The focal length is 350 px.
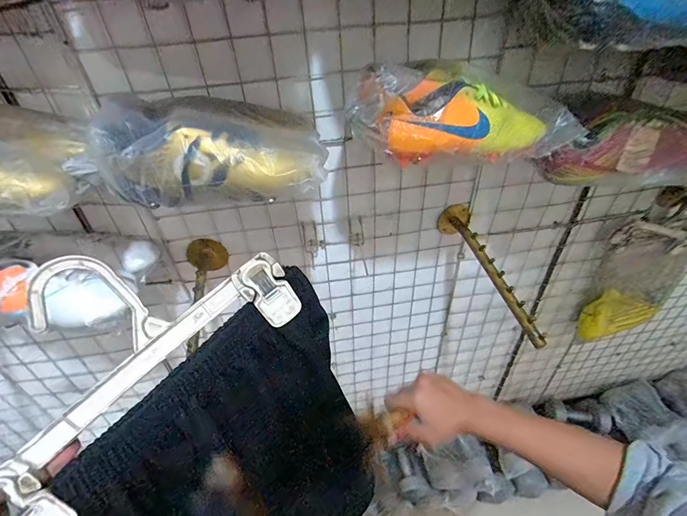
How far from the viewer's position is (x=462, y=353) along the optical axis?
3.440ft

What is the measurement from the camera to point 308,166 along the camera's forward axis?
0.393m

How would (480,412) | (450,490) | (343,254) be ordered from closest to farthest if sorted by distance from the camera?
(480,412), (343,254), (450,490)

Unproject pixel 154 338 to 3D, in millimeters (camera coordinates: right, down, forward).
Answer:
(-146, 62, 269)

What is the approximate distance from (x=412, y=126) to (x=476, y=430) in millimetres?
362

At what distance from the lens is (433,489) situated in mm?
1122

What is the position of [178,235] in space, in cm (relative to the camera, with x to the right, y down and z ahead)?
(-30.0, -4.1, 63.2)

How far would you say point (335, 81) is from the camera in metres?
0.523

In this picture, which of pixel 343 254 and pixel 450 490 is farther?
pixel 450 490

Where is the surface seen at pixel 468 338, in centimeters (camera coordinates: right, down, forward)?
(36.0, 23.2, 99.9)

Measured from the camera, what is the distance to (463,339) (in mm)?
994

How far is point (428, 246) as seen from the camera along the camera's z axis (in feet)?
2.446

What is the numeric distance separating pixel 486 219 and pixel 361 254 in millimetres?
275

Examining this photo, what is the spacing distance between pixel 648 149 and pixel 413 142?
13.99 inches

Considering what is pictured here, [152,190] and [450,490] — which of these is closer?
[152,190]

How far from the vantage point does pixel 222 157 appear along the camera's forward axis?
373 mm

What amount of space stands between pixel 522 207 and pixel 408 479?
918mm

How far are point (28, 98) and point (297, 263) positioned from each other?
0.468 meters

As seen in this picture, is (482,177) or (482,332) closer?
(482,177)

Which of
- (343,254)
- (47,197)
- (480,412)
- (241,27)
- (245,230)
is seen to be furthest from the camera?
(343,254)

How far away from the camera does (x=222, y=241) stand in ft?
2.172

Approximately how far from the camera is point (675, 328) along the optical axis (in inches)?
44.58

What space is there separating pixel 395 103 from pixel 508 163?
337 millimetres
